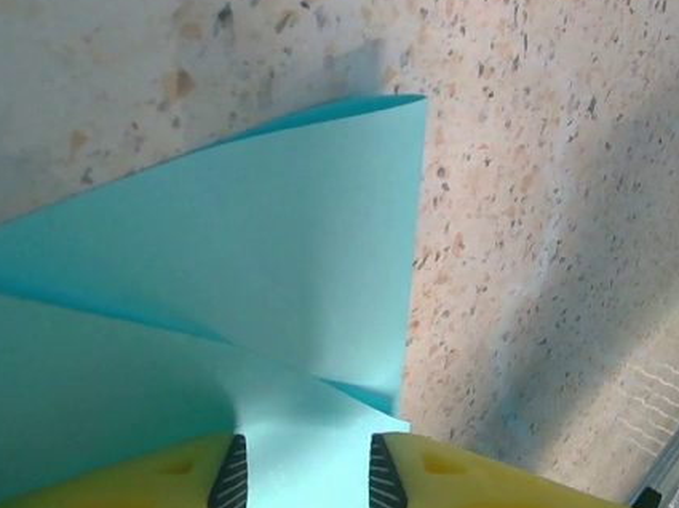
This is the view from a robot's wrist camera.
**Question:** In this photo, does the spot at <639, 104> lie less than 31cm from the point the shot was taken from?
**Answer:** yes

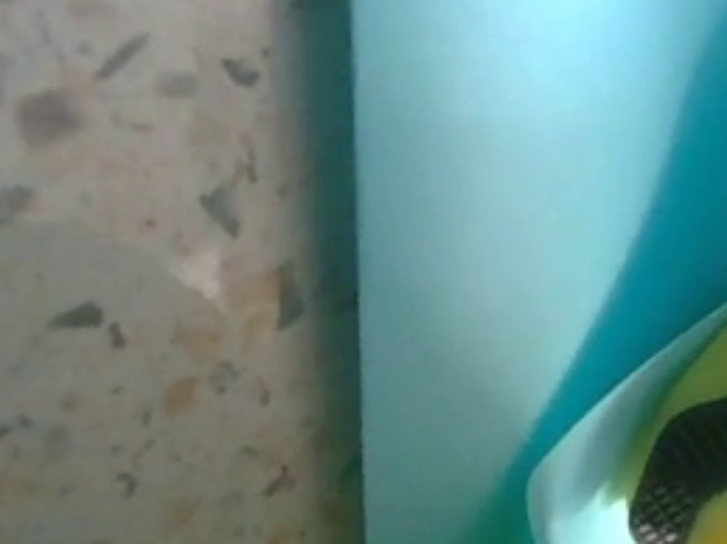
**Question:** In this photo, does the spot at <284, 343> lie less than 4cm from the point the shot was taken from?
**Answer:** no

